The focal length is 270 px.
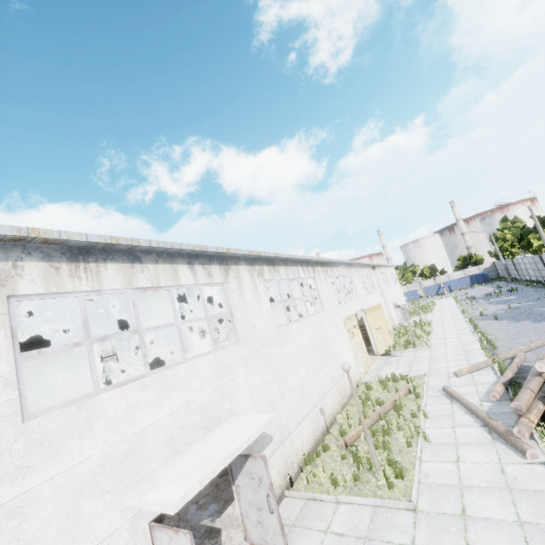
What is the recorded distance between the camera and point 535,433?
7.89 meters

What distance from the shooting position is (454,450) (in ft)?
27.6

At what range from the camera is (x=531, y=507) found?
5871 millimetres

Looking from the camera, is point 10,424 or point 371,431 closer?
point 10,424

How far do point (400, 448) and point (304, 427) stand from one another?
336 centimetres

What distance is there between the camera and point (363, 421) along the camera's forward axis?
818 centimetres

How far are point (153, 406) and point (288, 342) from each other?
20.8 feet

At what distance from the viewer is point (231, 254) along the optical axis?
9.75 m

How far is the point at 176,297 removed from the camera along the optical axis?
12.6 m

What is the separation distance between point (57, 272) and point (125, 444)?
3.65m

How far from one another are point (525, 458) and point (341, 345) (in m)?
9.48

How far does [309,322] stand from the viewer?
541 inches

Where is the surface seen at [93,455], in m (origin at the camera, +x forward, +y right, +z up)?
(4.89, -3.22, -3.28)

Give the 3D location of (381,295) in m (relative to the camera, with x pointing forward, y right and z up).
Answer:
(33.12, 13.30, -2.85)

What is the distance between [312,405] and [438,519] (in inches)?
222

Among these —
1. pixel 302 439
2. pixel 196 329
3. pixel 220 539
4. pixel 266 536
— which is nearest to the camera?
pixel 266 536

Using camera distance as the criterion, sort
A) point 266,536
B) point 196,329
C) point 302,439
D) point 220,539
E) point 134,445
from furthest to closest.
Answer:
point 196,329
point 302,439
point 220,539
point 266,536
point 134,445

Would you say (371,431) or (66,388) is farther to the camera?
(66,388)

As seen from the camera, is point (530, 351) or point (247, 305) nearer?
point (247, 305)

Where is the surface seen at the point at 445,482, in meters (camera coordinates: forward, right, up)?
(7.24, 4.61, -5.58)

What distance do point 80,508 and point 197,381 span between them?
10.2ft

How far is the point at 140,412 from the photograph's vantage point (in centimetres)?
579

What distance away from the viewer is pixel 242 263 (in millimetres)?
10555
